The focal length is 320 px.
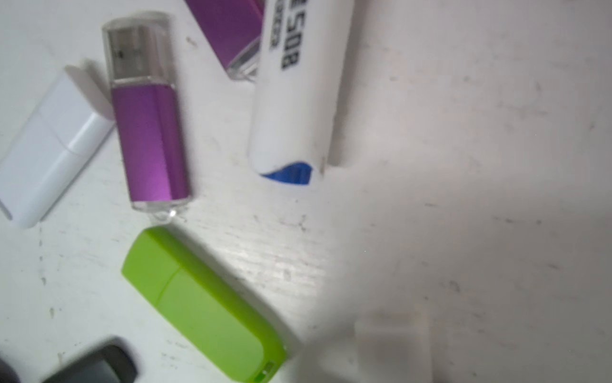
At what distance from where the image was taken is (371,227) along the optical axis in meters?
0.09

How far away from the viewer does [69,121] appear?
10.7 cm

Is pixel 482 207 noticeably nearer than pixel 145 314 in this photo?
Yes

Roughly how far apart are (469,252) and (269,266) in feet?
0.20

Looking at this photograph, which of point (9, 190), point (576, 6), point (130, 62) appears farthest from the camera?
point (9, 190)

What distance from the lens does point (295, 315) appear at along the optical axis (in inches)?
3.96

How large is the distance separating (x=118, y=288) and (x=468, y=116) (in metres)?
0.13

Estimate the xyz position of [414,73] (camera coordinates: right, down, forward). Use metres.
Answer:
(0.027, -0.027, 0.079)

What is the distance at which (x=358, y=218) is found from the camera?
8.9 centimetres

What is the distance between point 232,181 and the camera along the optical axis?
0.335 ft

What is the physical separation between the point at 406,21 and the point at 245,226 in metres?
0.07

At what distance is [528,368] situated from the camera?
3.06 inches

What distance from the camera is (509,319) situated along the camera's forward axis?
0.255 ft

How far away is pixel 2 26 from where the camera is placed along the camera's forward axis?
4.86 inches

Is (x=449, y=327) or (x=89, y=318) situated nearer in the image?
(x=449, y=327)

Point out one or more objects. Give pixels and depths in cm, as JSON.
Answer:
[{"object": "green flash drive", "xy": [206, 309], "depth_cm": 10.0}]

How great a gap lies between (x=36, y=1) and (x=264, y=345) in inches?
4.83

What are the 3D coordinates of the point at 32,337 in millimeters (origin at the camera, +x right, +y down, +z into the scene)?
(-110, 57, 141)
